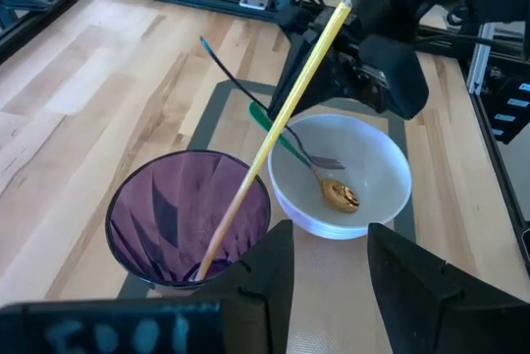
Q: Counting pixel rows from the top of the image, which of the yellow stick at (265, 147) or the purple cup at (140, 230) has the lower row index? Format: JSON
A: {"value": "the yellow stick"}
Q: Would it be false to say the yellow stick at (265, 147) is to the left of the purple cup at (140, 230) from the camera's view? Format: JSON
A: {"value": "yes"}
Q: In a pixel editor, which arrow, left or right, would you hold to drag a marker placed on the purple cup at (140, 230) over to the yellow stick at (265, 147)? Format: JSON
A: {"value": "right"}
